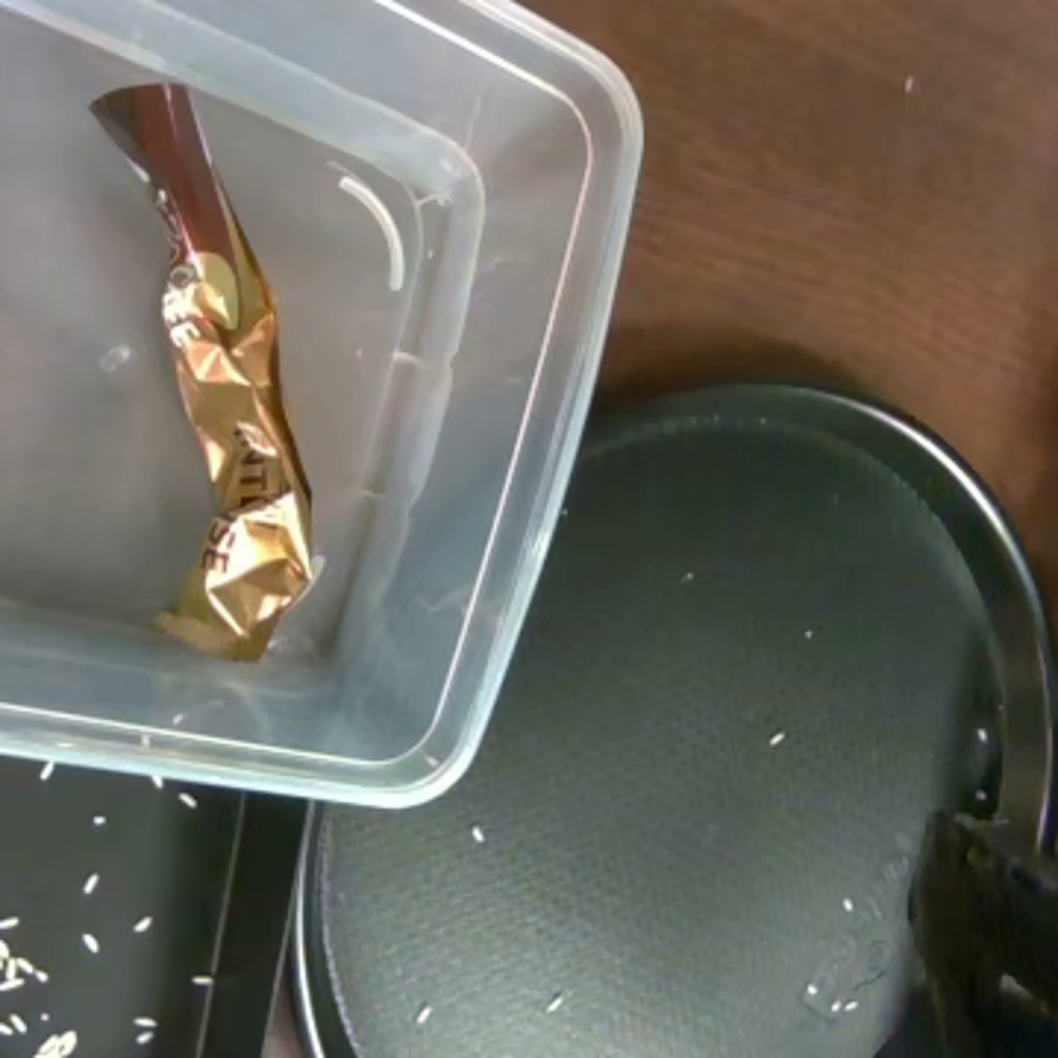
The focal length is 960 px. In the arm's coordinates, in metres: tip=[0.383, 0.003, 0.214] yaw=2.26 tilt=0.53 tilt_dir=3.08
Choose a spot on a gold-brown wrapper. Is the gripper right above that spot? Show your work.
Gold-brown wrapper: pixel (251, 577)
Going straight down, the gripper lands at: (203, 595)
Error right in the image ≈ 0.014 m
Error up in the image ≈ 0.006 m
Image right, in the arm's axes = (cos(yaw), sin(yaw)) = (cos(2.26), sin(2.26)) = (-0.636, 0.772)
Image up, in the arm's axes = (-sin(yaw), cos(yaw)) = (-0.772, -0.636)
Move = error right · image right + error up · image up = 0.014 · (-0.636, 0.772) + 0.006 · (-0.772, -0.636) = (-0.014, 0.007) m
Goal = tip + move = (0.383, 0.003) + (-0.014, 0.007) = (0.369, 0.010) m
Distance to move = √((-0.014)² + 0.007²) = 0.016 m
Lined up (within 0.02 m)? 0.016 < 0.02, so yes
